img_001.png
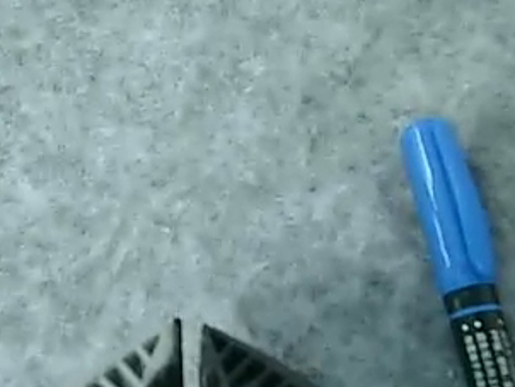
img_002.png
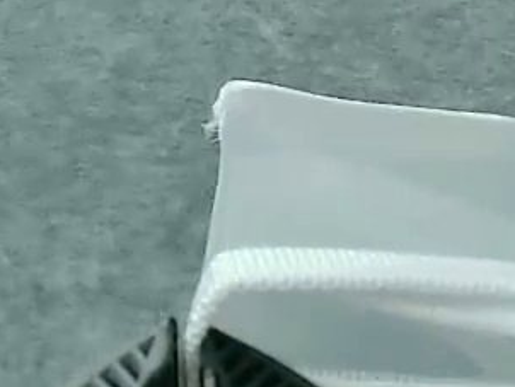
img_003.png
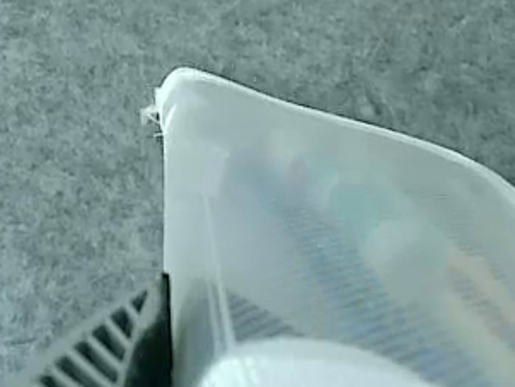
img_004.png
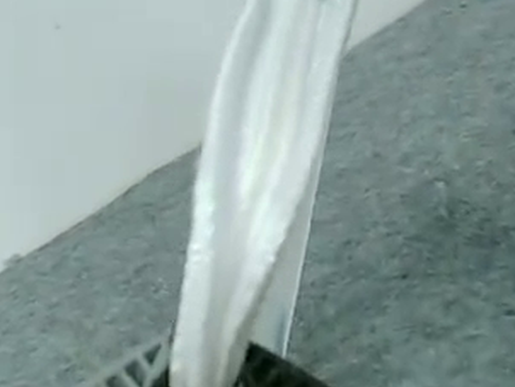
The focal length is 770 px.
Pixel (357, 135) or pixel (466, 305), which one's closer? Pixel (466, 305)
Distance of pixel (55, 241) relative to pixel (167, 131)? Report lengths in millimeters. 127mm
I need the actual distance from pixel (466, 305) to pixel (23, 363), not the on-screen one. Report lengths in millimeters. 197mm
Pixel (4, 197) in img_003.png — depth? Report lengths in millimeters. 268mm
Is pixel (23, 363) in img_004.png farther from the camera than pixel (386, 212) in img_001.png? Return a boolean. True
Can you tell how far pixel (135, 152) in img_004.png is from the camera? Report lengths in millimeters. 506mm
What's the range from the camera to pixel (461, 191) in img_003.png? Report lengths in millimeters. 272mm
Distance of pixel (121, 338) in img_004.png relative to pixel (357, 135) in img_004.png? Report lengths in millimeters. 168mm
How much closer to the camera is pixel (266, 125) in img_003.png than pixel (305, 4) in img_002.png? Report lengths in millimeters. 57mm
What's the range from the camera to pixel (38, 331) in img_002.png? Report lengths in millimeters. 231mm
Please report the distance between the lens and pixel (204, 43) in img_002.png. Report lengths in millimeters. 310mm
